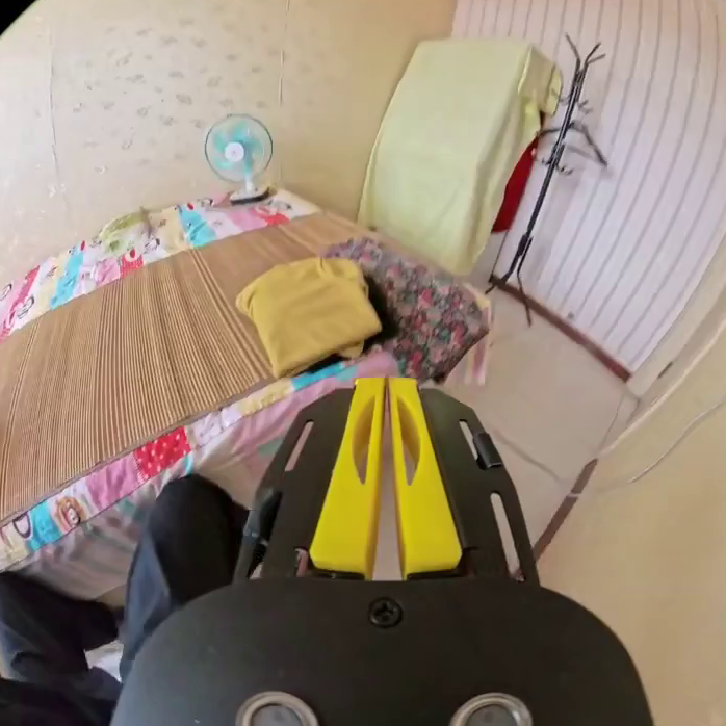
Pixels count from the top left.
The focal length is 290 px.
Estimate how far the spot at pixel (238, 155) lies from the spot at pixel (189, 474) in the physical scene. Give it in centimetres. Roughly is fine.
Best guess: 149 cm.
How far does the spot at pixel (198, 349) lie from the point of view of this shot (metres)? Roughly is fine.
Roughly 0.64 m.
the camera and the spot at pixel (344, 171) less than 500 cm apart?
yes
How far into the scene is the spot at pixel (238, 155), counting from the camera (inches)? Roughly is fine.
47 in from the camera.
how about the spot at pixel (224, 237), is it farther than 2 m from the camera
no
